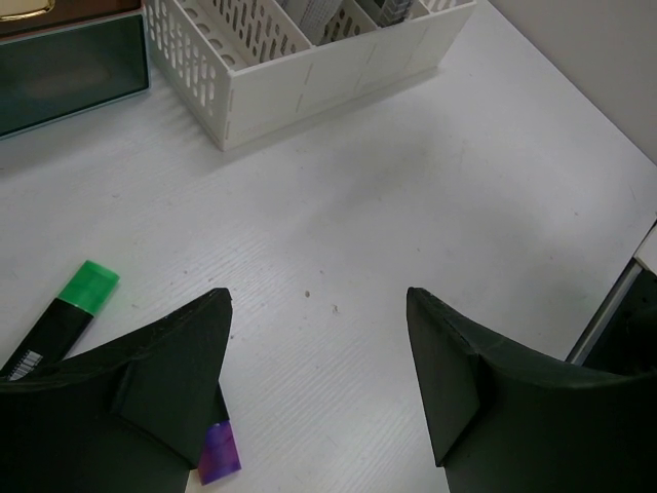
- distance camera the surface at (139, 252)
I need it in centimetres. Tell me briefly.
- Looks like 30.8 centimetres.
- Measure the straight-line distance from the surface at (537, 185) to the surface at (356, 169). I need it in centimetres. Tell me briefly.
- Somewhere around 24.1 centimetres.
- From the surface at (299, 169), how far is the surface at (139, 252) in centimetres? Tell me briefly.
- Somewhere around 16.2 centimetres.
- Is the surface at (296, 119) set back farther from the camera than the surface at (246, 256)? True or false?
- true
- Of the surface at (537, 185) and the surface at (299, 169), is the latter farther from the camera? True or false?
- false
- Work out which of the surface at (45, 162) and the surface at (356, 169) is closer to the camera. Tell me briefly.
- The surface at (45, 162), I think.
